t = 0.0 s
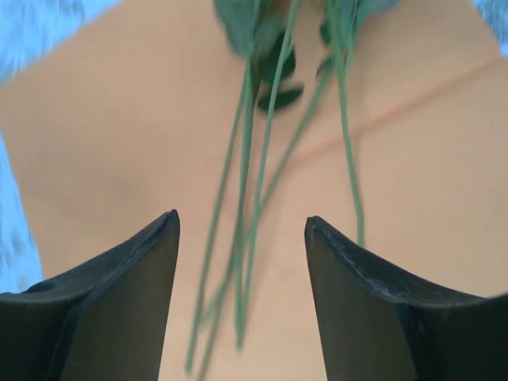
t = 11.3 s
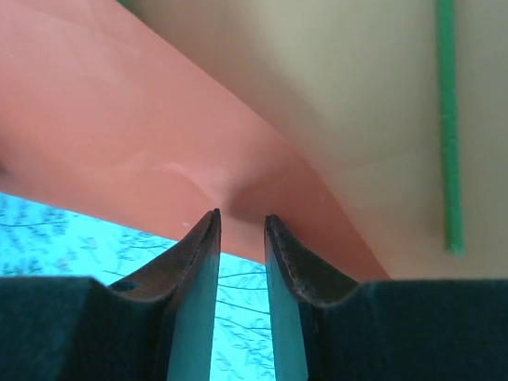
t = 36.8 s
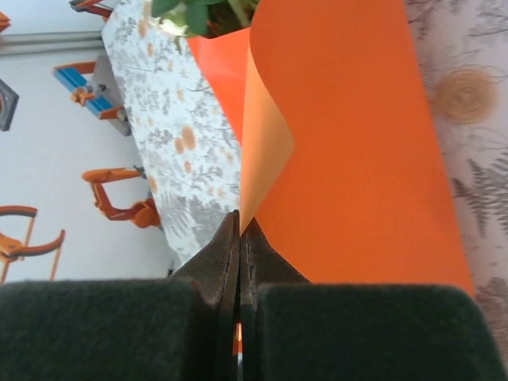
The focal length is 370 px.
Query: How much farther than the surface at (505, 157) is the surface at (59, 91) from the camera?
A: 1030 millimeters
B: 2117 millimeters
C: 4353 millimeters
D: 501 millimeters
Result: D
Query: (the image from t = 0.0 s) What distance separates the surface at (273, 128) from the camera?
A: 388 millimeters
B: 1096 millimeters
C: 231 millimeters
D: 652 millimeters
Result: A
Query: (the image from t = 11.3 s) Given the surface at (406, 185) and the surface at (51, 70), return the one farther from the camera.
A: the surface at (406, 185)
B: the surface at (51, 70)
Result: B
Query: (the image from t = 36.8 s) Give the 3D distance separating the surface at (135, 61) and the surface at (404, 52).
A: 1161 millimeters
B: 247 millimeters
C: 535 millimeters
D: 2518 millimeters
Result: C
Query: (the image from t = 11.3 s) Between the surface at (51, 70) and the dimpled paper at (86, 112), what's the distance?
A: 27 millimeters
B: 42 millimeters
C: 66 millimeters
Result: A
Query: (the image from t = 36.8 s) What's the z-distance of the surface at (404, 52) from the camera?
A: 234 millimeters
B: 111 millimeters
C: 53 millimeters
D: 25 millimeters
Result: A
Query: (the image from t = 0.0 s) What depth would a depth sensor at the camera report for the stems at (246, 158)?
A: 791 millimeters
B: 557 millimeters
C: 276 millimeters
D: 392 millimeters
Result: D
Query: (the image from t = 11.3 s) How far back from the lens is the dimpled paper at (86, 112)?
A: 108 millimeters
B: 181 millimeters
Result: B
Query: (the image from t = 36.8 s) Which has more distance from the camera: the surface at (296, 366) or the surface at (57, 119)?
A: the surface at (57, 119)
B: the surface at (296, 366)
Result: A
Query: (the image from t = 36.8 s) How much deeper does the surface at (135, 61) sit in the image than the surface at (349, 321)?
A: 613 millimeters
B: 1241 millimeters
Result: A
